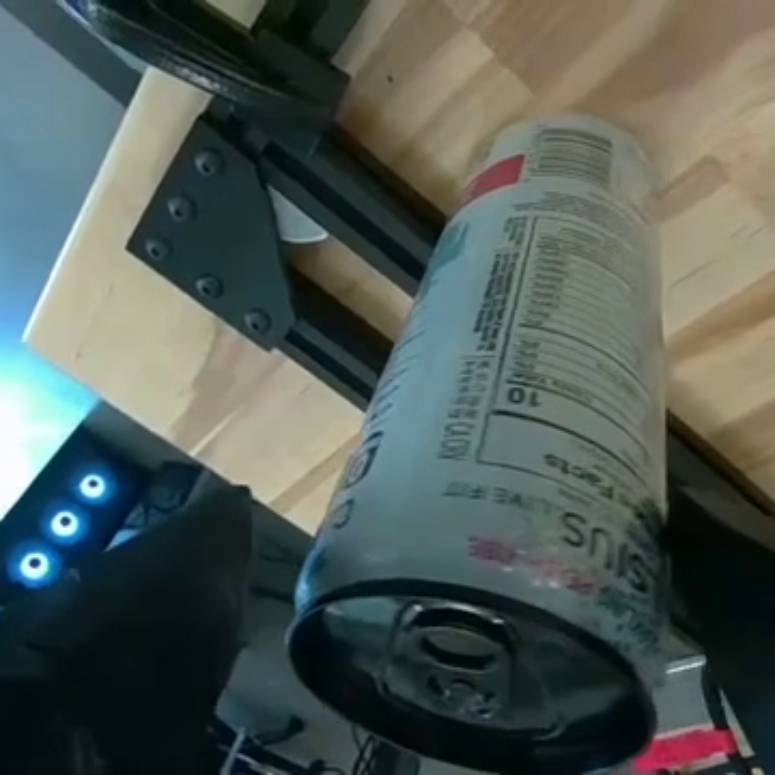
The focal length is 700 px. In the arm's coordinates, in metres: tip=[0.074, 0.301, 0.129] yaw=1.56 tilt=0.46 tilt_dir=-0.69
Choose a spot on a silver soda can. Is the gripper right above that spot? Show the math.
Silver soda can: pixel (534, 410)
Spot straight below the gripper: (464, 516)
Error right in the image ≈ 0.008 m
Error up in the image ≈ 0.013 m
Image right, in the arm's axes = (cos(yaw), sin(yaw)) = (cos(1.56), sin(1.56)) = (0.011, 1.000)
Image up, in the arm's axes = (-sin(yaw), cos(yaw)) = (-1.000, 0.011)
Move = error right × image right + error up × image up = 0.008 × (0.011, 1.000) + 0.013 × (-1.000, 0.011) = (-0.013, 0.008) m
Target = tip + move = (0.074, 0.301) + (-0.013, 0.008) = (0.061, 0.309) m
Distance to move = √((-0.013)² + 0.008²) = 0.015 m
Lined up (within 0.02 m)? 0.015 < 0.02, so yes
